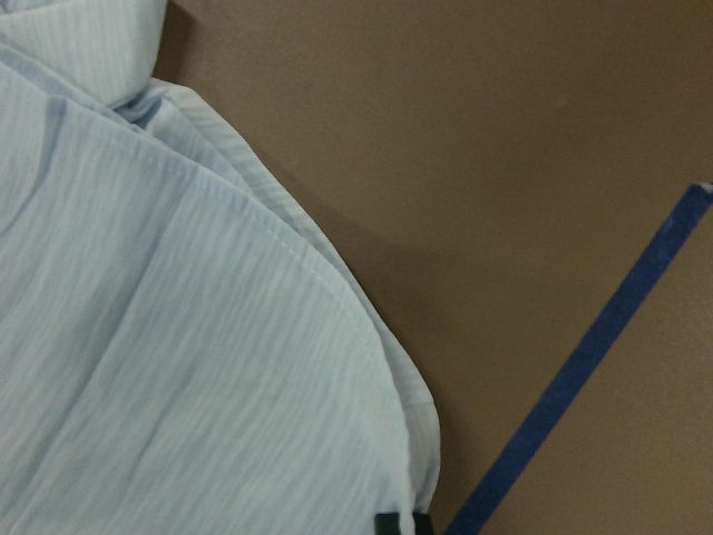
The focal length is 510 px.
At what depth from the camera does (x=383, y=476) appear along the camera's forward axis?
169 mm

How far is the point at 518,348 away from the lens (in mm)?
191

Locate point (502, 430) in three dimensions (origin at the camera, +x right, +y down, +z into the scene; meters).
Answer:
(0.054, 0.061, 0.191)

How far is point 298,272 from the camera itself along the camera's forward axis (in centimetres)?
19.1

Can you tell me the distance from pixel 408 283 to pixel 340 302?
2.7 centimetres

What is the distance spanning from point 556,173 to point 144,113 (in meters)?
0.160

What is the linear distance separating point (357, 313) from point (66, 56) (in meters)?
0.153

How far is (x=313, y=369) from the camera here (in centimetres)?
18.8

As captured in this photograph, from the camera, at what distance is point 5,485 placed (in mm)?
197

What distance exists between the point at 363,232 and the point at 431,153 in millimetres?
39

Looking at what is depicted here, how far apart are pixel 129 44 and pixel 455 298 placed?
16.0 cm

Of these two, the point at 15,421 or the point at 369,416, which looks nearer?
the point at 369,416

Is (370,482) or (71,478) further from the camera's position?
(71,478)

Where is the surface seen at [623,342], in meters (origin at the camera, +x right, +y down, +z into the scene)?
(0.097, 0.028, 0.188)

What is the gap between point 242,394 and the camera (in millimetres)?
193

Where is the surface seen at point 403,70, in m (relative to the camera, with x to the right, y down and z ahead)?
(0.017, -0.074, 0.194)

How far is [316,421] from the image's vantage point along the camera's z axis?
18.5cm

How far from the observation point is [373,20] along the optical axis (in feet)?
0.641

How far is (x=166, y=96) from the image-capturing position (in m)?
0.201

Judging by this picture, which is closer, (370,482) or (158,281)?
(370,482)

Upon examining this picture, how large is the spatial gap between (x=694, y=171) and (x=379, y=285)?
0.400ft
